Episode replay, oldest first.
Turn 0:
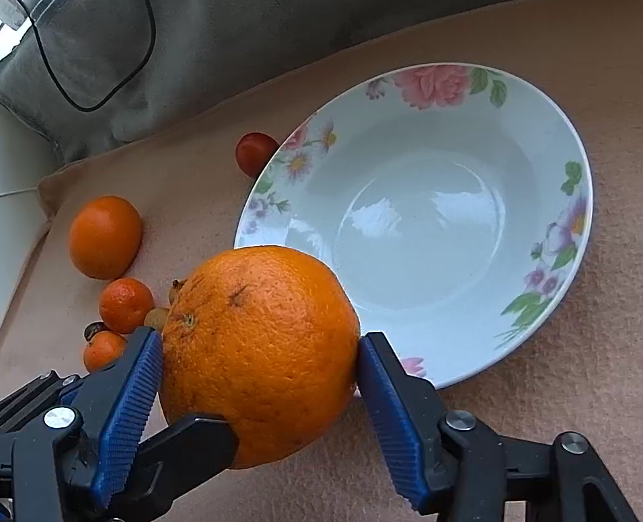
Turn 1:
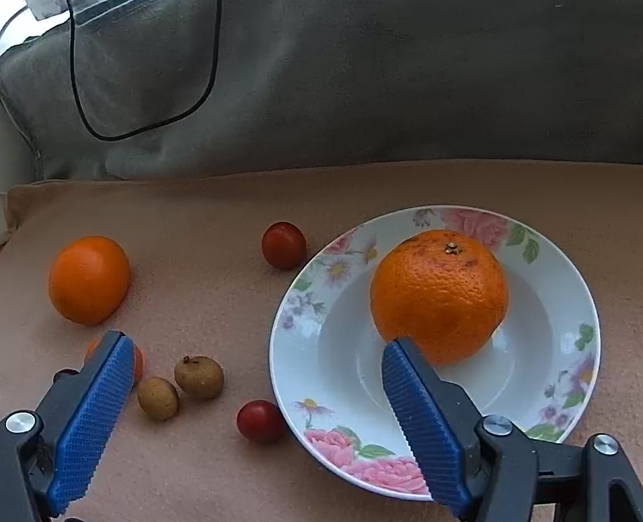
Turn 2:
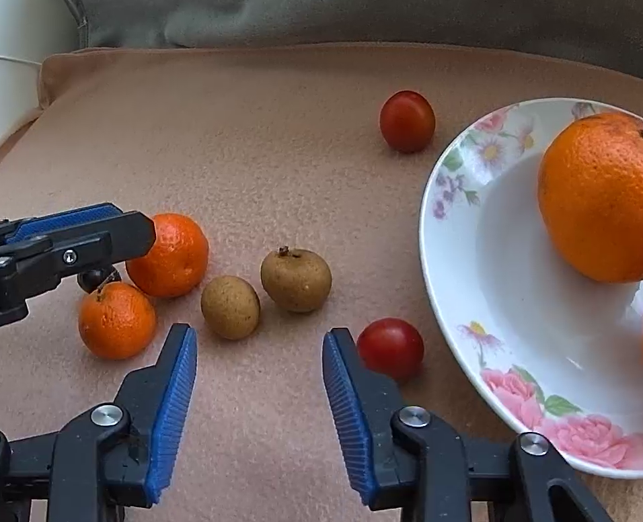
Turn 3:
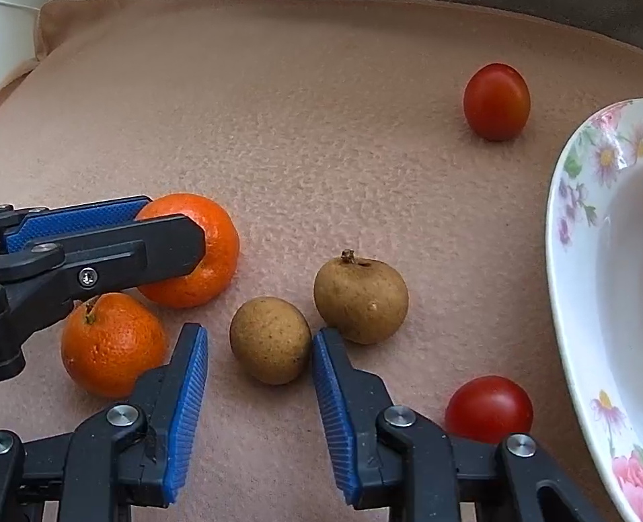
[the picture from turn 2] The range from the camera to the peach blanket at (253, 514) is 5.1 inches.
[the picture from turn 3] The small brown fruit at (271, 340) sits 4.7 inches from the camera.
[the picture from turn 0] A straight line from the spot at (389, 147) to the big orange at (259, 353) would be 6.3 inches long.
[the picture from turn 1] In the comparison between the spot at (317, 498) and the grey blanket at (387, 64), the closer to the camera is the spot at (317, 498).
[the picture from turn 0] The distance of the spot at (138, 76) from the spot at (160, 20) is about 3.1 inches.
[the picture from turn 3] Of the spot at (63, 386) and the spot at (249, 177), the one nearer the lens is the spot at (63, 386).
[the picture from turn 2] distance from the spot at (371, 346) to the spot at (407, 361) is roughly 0.6 inches
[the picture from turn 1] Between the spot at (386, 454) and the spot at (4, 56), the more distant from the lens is the spot at (4, 56).
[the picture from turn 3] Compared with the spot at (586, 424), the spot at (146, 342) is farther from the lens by 1.7 inches.
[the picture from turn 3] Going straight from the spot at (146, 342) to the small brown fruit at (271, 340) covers 1.6 inches.
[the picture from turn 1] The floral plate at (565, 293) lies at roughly 8.0 inches from the camera.
